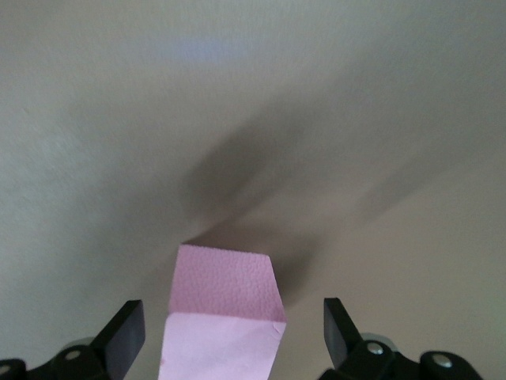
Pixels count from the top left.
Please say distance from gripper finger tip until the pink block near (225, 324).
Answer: 1 inch
